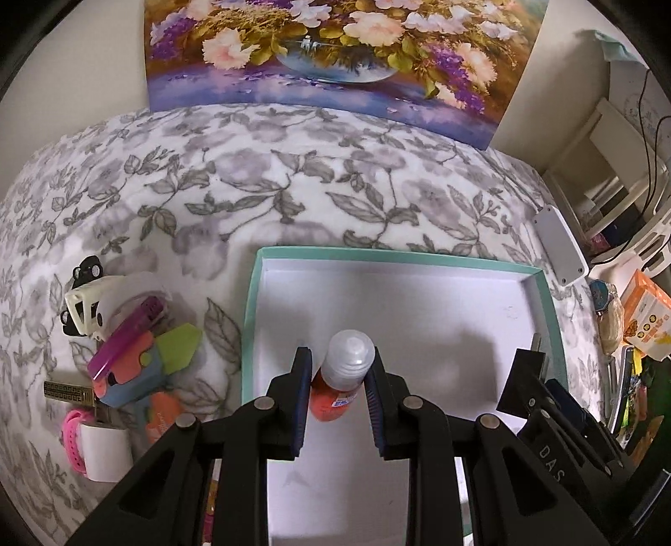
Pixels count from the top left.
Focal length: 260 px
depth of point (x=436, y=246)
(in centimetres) 23.7 cm
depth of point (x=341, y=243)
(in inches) 8.6 in
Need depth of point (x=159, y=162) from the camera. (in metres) 0.229 m
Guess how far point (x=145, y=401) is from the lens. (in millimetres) 125 mm
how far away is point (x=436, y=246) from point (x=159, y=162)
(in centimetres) 32.9 cm
